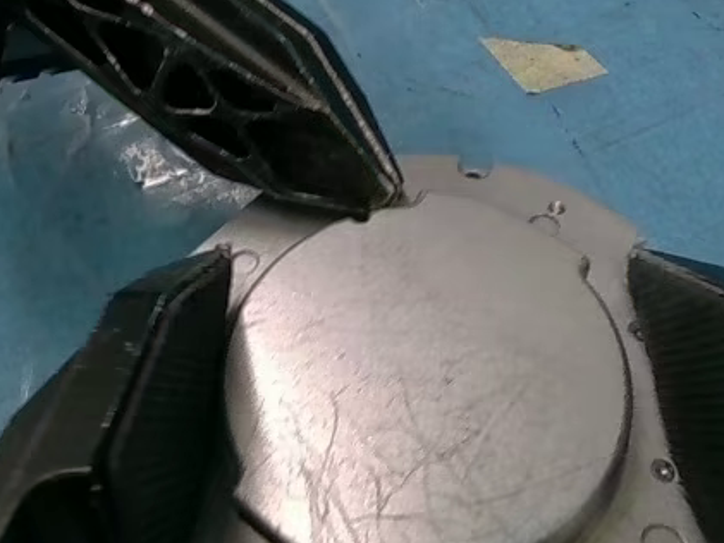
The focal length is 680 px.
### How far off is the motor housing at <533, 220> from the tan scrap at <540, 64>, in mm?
94

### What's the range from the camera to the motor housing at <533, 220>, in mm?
111

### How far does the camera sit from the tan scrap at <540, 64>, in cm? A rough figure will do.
19

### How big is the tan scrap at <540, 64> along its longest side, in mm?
29

